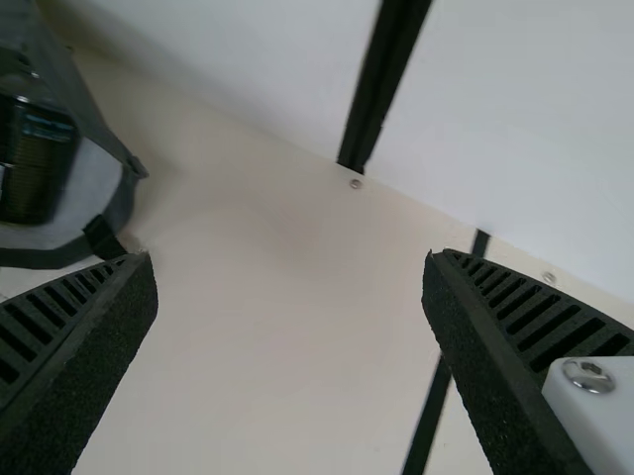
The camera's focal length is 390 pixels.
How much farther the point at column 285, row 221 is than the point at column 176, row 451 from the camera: 12 cm.
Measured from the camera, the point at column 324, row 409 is 36 cm away.
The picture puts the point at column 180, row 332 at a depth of 37 cm.
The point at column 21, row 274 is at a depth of 38 cm.
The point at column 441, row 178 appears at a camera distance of 44 cm.
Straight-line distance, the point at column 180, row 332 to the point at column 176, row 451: 10 cm.
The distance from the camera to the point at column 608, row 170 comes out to 35 cm.
